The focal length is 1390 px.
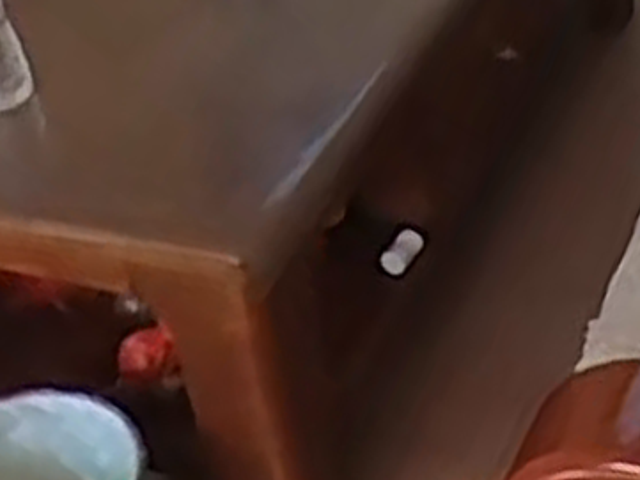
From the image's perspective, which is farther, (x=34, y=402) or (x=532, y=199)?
(x=532, y=199)

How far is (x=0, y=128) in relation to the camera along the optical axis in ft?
4.686

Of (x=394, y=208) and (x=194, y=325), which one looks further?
(x=394, y=208)

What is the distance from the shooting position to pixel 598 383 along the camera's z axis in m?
0.891

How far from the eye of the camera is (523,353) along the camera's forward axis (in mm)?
1648

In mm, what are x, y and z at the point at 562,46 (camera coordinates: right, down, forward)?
(372, -297, 2112)

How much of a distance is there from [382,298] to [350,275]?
0.150 feet

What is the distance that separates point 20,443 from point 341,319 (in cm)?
38.5

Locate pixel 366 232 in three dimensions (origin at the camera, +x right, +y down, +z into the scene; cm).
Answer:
(5.4, -0.8, 161.1)

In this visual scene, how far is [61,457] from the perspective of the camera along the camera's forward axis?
137.1 centimetres

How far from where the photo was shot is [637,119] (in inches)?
84.22

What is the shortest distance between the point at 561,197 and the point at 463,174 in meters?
0.159

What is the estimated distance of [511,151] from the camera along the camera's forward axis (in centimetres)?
169.0

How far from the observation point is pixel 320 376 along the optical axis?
5.101ft

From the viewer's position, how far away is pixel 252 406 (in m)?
1.323

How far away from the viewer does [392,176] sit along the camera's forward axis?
5.187 feet

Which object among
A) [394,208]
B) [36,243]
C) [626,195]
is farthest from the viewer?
[626,195]

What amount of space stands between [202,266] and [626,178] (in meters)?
0.804

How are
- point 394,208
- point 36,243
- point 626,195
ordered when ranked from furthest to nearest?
point 626,195
point 394,208
point 36,243

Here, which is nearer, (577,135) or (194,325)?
(194,325)

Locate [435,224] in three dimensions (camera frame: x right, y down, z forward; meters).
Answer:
(0.134, -0.019, 1.617)

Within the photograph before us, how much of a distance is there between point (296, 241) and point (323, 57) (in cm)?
53.0

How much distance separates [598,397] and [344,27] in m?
1.124
